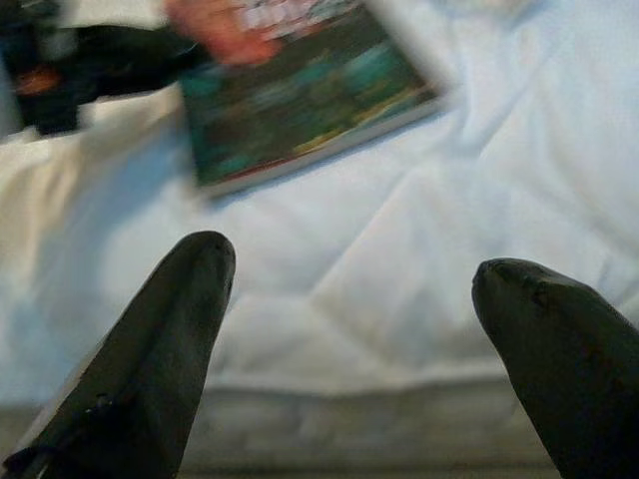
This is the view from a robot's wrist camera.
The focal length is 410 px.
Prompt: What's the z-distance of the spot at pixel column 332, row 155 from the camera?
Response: Roughly 9.1 inches

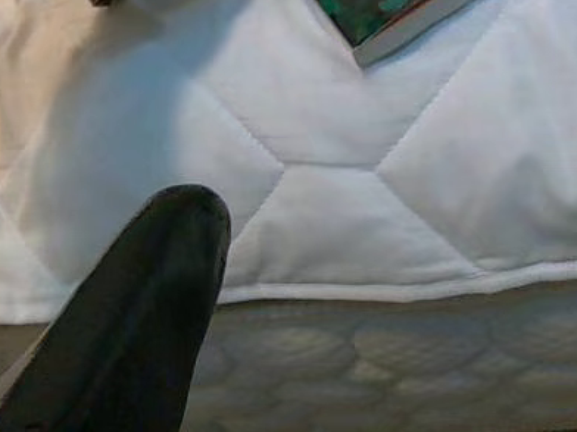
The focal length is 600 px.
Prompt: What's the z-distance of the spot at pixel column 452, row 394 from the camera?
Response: Roughly 14.3 inches

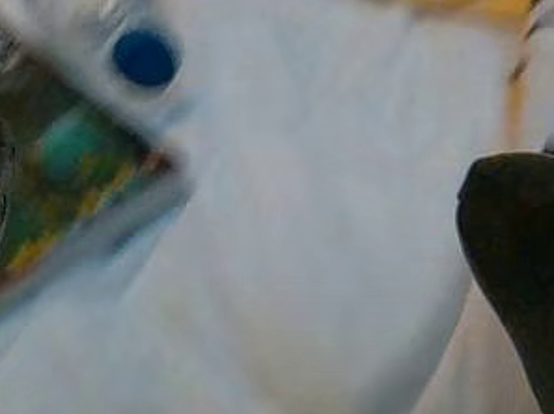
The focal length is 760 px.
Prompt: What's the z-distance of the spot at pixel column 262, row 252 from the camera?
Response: Roughly 11.9 inches

